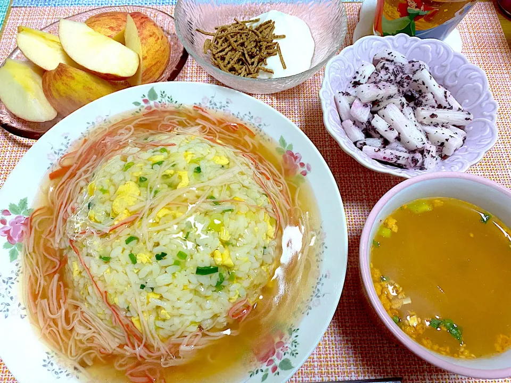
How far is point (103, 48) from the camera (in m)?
0.32
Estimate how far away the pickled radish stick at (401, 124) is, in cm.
30.7
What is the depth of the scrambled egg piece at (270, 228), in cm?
29.3
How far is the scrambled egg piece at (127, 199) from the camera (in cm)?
27.2
